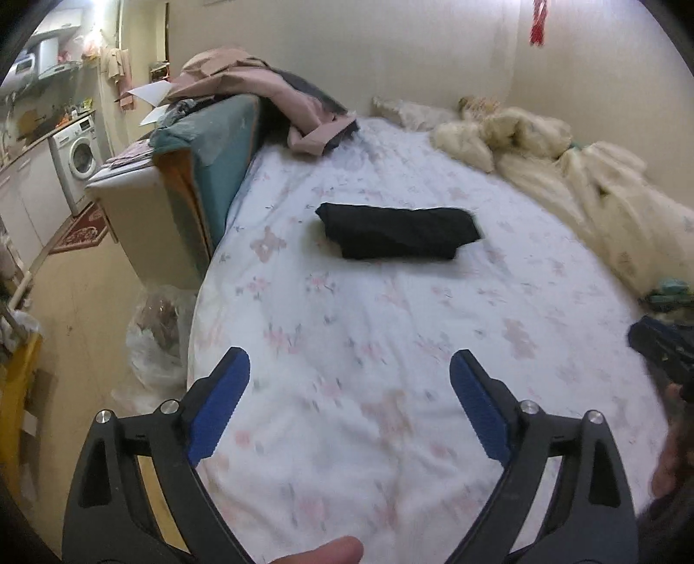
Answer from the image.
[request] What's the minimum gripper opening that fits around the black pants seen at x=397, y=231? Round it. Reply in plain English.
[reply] My estimate is 0.09 m.
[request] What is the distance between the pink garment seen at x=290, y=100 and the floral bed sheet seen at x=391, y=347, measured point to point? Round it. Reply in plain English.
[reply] Roughly 0.76 m in a straight line.
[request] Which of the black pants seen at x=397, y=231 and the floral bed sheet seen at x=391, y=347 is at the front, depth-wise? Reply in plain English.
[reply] Closer: the floral bed sheet
